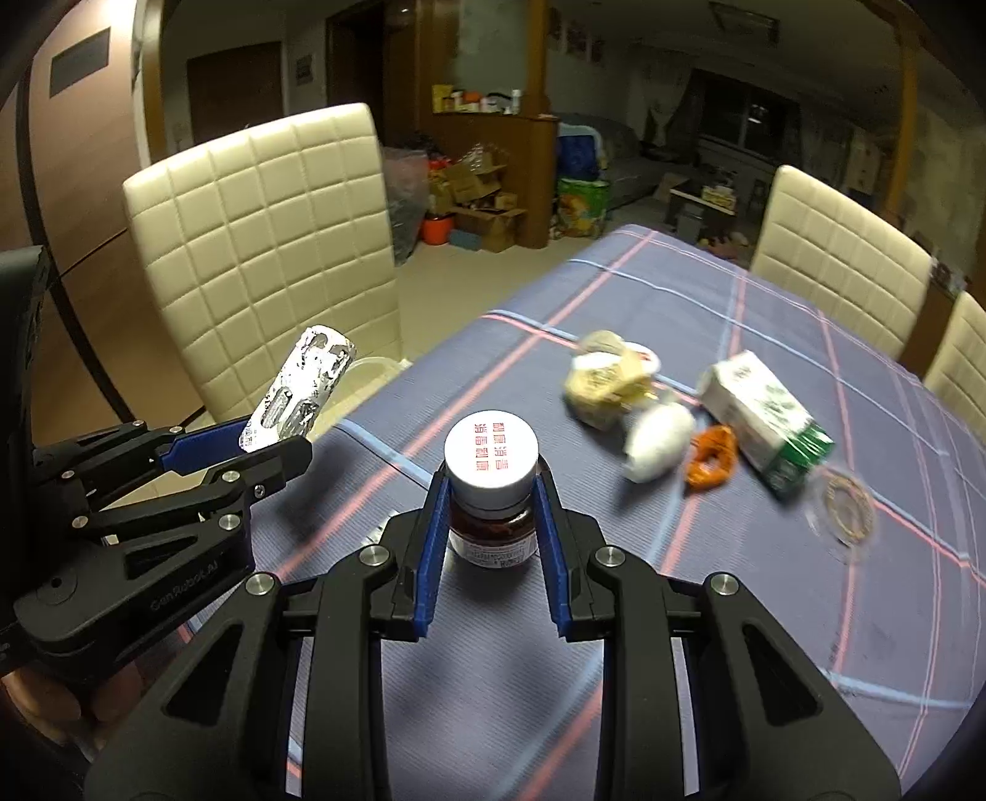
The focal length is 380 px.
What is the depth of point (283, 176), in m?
0.40
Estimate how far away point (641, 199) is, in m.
3.50
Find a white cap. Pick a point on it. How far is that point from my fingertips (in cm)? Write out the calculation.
Where the fingertips would meet: at (495, 499), depth ≈ 12.9 cm
White cap: at (491, 448), depth ≈ 11.5 cm
Forward = object depth − fingertip depth = 11.5 − 12.9 = -1.4 cm
Right of the fingertips ≈ -0.1 cm
Down from the fingertips ≈ -2.0 cm
Total distance = √(forward² + right² + down²) = √((-1.4)² + (-0.1)² + (-2.0)²) = 2.4 cm
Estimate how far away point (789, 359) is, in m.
0.31
